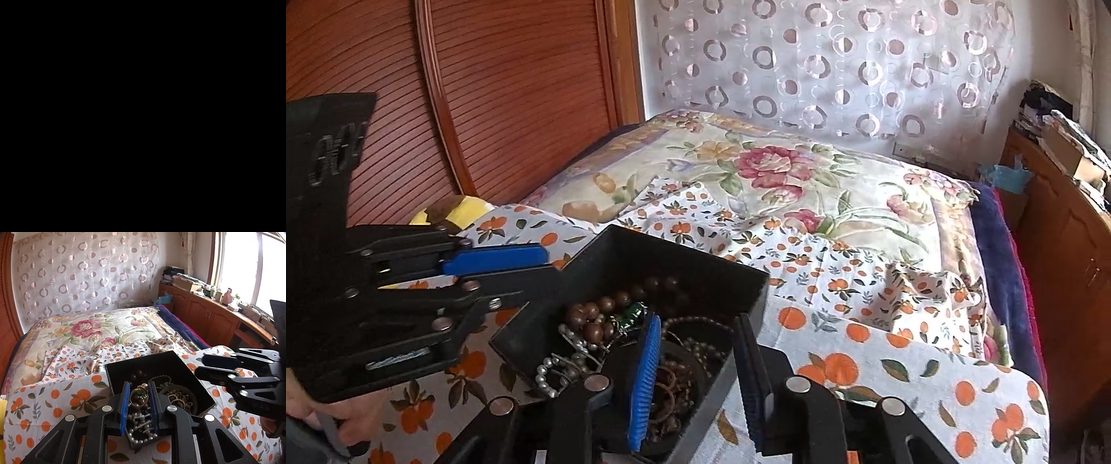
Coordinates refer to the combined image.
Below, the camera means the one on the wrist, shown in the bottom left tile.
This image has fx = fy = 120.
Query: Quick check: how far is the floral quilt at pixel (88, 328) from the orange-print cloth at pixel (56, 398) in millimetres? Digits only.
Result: 825
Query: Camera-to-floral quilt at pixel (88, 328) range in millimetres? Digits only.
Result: 911
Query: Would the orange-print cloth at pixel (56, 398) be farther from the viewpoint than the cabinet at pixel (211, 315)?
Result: No
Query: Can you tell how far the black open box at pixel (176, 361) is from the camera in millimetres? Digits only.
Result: 216
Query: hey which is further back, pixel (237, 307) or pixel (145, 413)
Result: pixel (237, 307)
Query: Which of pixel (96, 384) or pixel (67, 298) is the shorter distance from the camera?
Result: pixel (96, 384)
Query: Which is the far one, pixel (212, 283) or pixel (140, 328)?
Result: pixel (212, 283)
